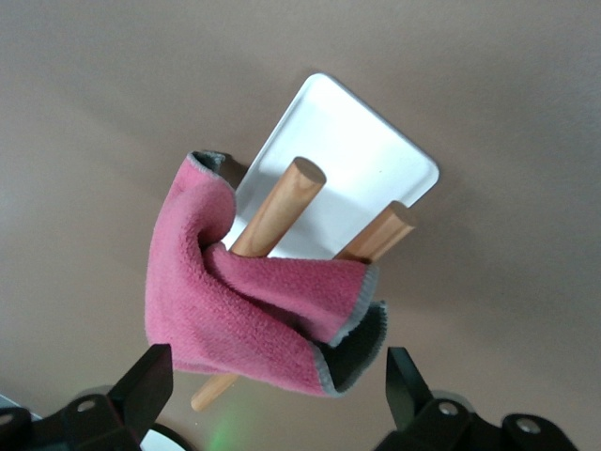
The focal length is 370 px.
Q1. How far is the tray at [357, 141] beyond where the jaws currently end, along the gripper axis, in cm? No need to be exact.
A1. 9 cm

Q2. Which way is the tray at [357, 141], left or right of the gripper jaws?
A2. right

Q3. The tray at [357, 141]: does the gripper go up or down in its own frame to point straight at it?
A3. up

